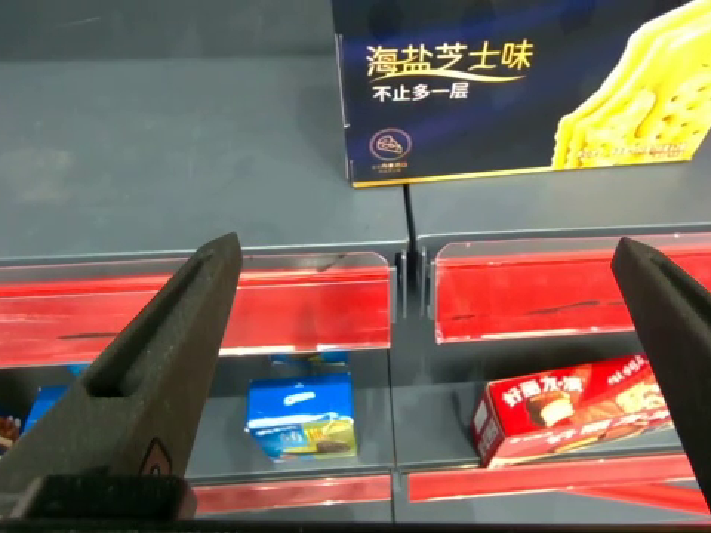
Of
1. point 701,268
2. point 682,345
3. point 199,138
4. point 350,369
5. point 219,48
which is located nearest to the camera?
point 682,345

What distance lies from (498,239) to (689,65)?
9.6 centimetres

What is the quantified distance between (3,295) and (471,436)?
1.471 feet

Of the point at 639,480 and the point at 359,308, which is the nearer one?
the point at 359,308

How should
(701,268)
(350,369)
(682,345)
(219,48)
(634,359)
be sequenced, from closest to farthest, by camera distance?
(682,345), (701,268), (219,48), (634,359), (350,369)

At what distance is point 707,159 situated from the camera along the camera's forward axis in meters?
0.208

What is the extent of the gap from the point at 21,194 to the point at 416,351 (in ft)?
1.255

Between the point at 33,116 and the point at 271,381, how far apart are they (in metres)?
0.288

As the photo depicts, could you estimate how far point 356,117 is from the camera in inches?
7.20

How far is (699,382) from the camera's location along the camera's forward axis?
83 millimetres

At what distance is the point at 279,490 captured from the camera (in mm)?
518

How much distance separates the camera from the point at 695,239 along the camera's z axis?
185 millimetres

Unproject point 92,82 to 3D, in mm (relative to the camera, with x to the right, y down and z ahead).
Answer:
(-144, -101, 274)

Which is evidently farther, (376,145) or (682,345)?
(376,145)

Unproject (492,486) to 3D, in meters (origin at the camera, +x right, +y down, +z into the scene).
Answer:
(0.143, 0.230, 0.487)

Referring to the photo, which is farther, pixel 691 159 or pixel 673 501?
pixel 673 501

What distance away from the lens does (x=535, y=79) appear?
172 millimetres

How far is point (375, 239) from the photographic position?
19.7cm

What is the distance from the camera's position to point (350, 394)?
1.474 ft

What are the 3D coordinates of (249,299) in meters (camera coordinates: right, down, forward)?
(-0.042, 0.014, 0.199)

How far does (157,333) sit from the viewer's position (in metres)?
0.091

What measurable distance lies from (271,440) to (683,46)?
0.437 m

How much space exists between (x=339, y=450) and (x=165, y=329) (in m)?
0.453
